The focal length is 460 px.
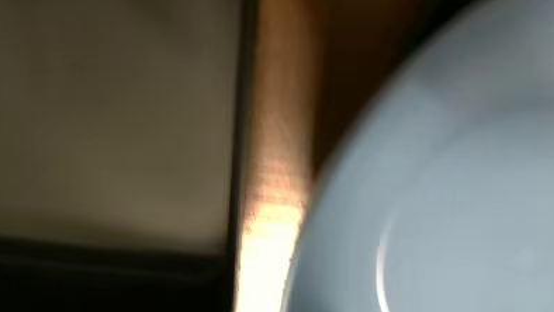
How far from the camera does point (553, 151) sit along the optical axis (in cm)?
16.6

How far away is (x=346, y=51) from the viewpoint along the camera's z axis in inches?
6.64

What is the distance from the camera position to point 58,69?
0.174 m

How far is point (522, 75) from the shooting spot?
0.154 m

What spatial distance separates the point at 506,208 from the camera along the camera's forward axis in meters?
0.173

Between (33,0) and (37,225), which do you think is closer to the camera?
(33,0)

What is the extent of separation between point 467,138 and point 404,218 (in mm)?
37

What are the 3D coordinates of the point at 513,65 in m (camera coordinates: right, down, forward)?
(0.079, -0.030, 0.150)

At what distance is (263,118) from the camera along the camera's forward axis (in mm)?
177

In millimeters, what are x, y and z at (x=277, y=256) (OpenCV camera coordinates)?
(0, 43, 191)

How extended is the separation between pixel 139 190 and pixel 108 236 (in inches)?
1.00

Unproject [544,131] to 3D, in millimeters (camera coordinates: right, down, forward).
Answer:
(98, -9, 164)

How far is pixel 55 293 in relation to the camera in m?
0.186

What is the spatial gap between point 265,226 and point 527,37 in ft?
0.382

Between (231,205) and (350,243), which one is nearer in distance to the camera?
(350,243)

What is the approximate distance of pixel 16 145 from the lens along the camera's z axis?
18.2cm

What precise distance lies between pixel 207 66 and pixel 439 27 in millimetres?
85

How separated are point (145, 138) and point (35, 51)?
0.050 meters

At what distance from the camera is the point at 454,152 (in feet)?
0.547

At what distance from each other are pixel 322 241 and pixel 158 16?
9.8 centimetres
